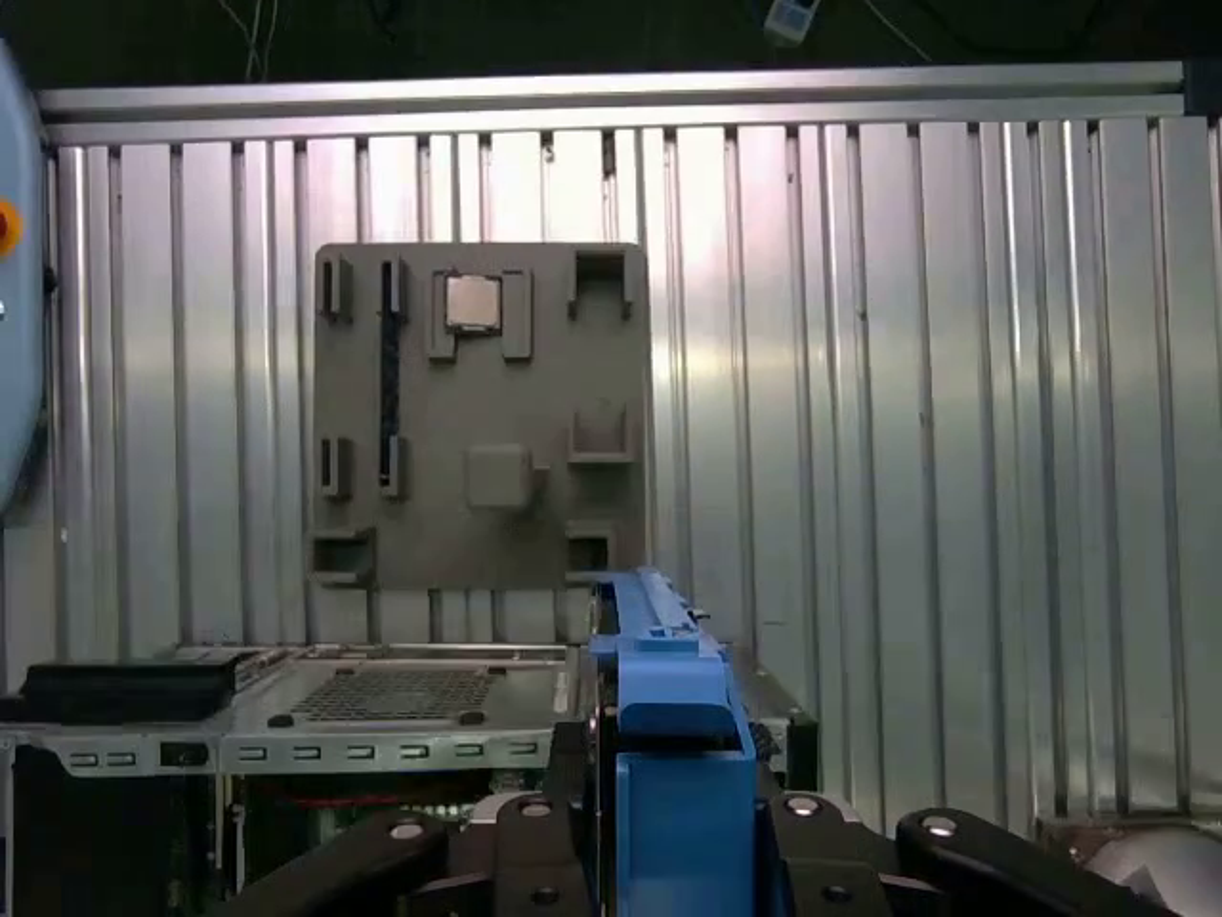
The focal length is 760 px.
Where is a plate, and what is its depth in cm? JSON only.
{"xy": [480, 409], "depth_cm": 47.7}
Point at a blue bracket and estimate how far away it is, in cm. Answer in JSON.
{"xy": [659, 669], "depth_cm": 12.2}
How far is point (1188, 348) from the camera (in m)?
0.49
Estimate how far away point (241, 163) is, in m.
0.49
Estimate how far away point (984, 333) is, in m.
0.49
